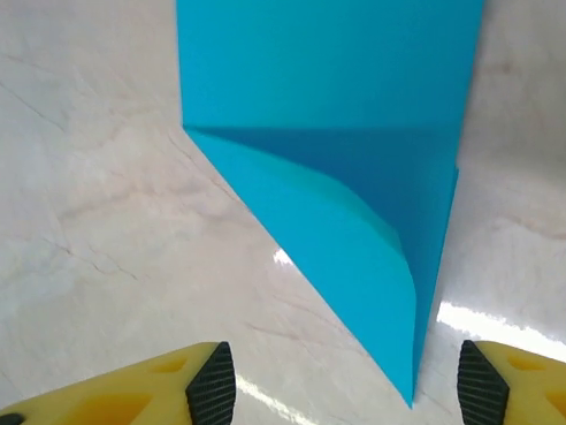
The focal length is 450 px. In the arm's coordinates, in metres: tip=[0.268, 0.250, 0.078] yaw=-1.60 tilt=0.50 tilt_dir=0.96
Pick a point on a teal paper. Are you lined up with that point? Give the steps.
Teal paper: at (329, 30)
Spot straight below the gripper: (428, 259)
Offset right in the image ≈ -0.035 m
Offset up in the image ≈ 0.078 m
Image right, in the arm's axes = (cos(yaw), sin(yaw)) = (cos(-1.60), sin(-1.60)) = (-0.029, -1.000)
Image up, in the arm's axes = (-sin(yaw), cos(yaw)) = (1.000, -0.029)
Move = offset right * image right + offset up * image up = -0.035 * (-0.029, -1.000) + 0.078 * (1.000, -0.029) = (0.079, 0.033) m
New position = tip + move = (0.268, 0.250) + (0.079, 0.033) = (0.347, 0.283) m
Distance to move = sqrt(0.079^2 + 0.033^2) = 0.086 m
Lined up (within 0.02 m)? 0.086 >= 0.02, so no
